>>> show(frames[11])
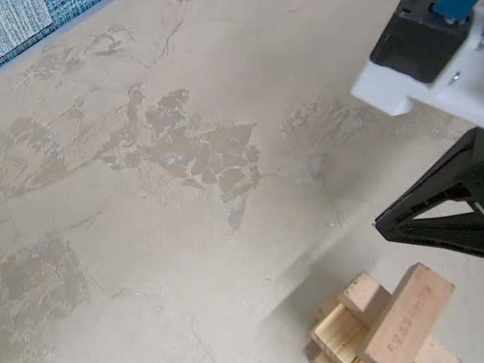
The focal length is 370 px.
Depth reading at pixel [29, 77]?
418 millimetres.
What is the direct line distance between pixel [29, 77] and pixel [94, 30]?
106 millimetres.
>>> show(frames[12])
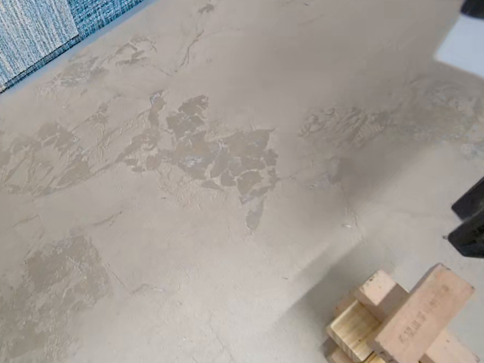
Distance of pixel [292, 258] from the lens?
372 millimetres.
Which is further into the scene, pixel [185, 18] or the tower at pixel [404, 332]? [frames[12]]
Pixel [185, 18].
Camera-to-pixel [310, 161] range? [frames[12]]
425 millimetres.
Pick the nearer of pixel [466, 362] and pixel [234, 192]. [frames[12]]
Pixel [466, 362].
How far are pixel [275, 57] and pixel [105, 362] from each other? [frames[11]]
367 millimetres.
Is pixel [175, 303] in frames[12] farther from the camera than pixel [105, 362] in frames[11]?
Yes.
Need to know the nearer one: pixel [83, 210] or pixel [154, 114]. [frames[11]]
Pixel [83, 210].
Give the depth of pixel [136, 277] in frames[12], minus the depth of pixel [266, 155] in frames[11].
-63 millimetres.
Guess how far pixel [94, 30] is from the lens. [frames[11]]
462 millimetres.
